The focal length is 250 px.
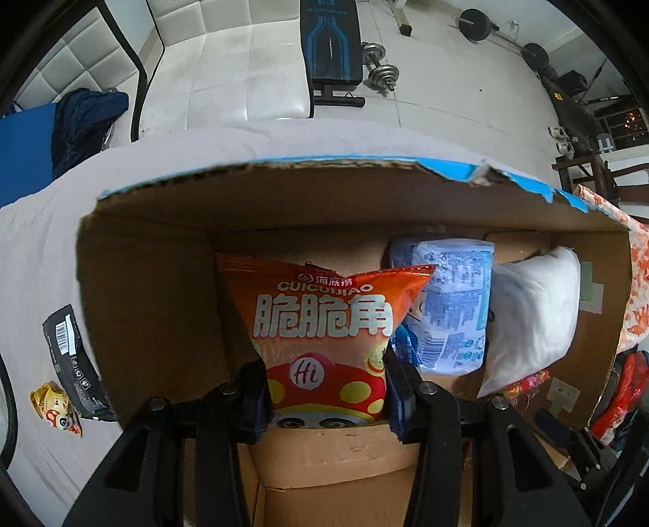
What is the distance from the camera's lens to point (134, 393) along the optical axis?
62mm

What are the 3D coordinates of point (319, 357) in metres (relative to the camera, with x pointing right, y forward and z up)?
(-0.002, 0.081, -0.028)

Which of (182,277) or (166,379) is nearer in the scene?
(166,379)

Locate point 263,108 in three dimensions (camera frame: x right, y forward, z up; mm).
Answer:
(-136, 439, 360)

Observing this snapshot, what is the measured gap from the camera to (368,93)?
2.860ft

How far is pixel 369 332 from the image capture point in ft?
0.28

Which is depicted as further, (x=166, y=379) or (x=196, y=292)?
(x=196, y=292)

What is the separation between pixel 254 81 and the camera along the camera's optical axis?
425 mm

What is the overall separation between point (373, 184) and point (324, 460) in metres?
0.22

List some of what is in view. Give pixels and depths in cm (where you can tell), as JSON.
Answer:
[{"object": "black wrapper", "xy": [73, 357]}, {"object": "cardboard box", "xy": [154, 292], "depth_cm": 8.7}, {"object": "weight bench", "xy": [331, 49]}, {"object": "white pouch", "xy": [531, 308], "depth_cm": 13.2}, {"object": "blue-white packet", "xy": [446, 308], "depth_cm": 13.5}, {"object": "orange chip bag", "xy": [325, 320], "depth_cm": 8.5}]

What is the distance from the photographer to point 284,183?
0.180 feet

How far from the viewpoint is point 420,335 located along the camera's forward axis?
14.7cm

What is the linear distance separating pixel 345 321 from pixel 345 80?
3.513ft

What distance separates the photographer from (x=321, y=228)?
0.508 feet

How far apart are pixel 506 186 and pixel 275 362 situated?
9.0 cm

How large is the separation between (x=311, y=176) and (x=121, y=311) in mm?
77

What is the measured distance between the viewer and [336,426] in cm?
7.9
